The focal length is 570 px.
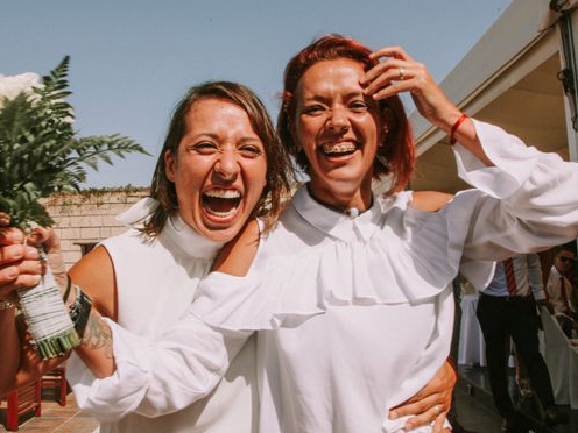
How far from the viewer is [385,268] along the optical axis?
5.47 feet

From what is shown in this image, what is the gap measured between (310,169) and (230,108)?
13.5 inches

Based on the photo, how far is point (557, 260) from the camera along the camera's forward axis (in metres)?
6.46

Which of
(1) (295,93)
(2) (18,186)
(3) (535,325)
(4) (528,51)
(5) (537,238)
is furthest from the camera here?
(3) (535,325)

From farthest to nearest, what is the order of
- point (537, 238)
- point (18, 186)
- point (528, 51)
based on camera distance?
point (528, 51)
point (537, 238)
point (18, 186)

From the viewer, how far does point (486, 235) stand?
1.69 m

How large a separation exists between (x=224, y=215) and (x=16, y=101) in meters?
0.72

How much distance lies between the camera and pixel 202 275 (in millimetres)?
1725

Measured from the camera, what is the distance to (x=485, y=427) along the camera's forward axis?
5957mm

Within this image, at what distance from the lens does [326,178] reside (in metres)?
1.79

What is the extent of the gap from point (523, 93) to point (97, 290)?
14.7ft

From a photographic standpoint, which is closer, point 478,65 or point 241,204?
point 241,204

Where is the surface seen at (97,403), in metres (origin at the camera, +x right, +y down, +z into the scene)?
(-0.45, 0.43, 1.31)

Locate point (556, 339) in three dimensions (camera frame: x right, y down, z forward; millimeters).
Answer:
(2864, 1318, 6211)

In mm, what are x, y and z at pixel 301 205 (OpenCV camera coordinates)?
(39, -36, 1852)

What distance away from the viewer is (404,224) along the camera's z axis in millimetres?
1829

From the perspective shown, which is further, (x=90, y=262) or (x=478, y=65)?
(x=478, y=65)

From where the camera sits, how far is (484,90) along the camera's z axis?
502cm

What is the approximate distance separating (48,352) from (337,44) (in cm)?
127

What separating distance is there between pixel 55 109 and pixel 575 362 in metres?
6.05

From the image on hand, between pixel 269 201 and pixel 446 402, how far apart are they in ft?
2.71

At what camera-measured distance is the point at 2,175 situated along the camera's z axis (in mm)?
1154

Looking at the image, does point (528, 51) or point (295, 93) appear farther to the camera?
point (528, 51)
